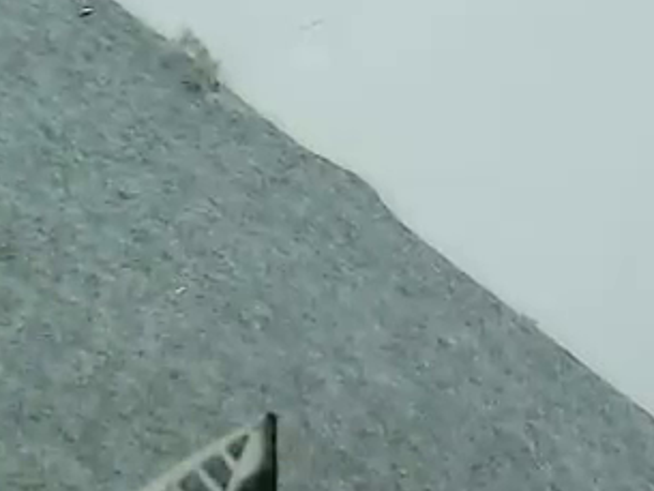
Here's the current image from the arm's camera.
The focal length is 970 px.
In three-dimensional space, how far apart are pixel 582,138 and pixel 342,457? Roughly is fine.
Roughly 24 cm

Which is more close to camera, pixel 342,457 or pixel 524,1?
Pixel 342,457

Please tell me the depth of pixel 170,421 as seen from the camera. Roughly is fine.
Roughly 25 cm

